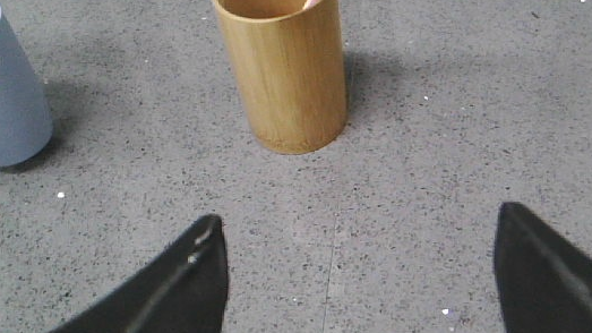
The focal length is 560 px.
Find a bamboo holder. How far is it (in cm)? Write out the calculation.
Position in the image: (283, 48)
Endpoints: (232, 66), (340, 36)
Size in the image = √((340 − 232)² + (66 − 36)²) = 112 px
Real size ≈ 7.5 cm
Distance from the camera = focal length × real size ÷ size in the image = 560 × 7.5 ÷ 112 = 37.5 cm
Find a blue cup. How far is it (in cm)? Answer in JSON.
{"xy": [24, 113], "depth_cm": 39.5}
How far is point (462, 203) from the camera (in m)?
0.390
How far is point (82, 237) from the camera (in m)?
0.384
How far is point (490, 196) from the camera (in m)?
0.392
